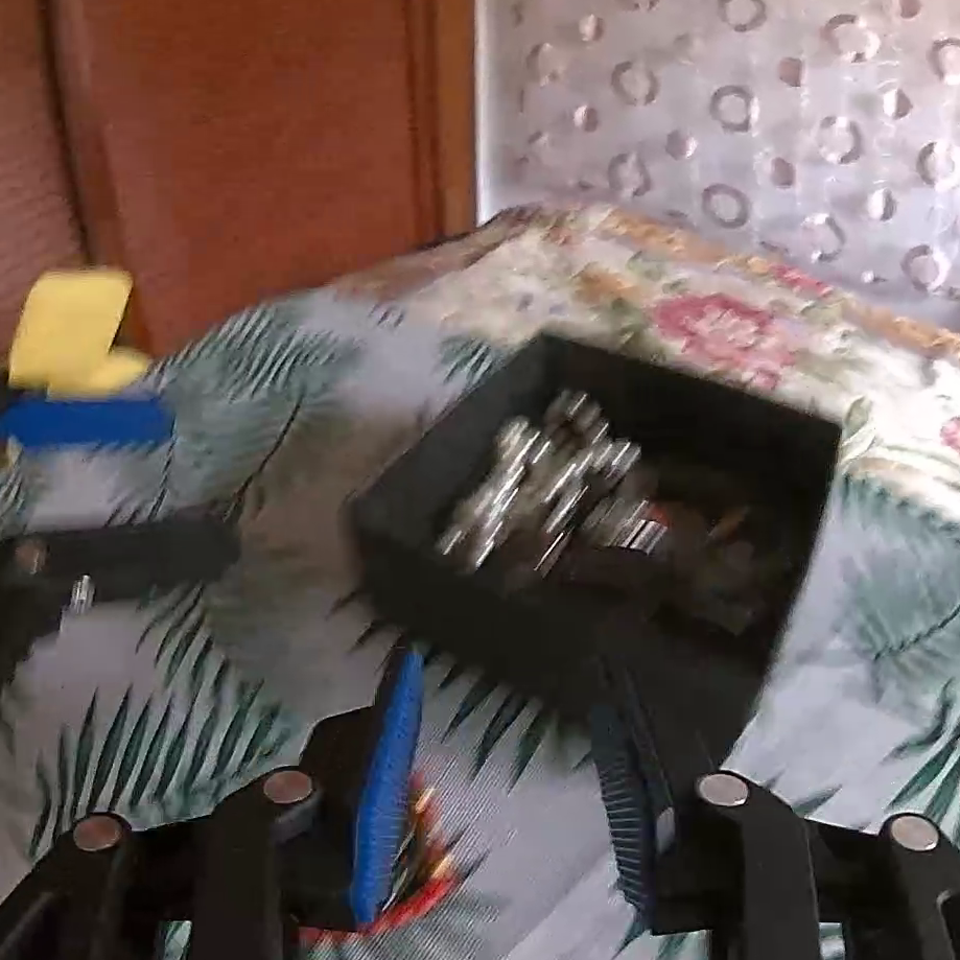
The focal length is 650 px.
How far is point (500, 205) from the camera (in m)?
2.18
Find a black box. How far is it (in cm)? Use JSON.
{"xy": [545, 634], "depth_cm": 16.4}
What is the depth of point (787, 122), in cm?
149.6
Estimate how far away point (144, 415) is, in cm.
18.2
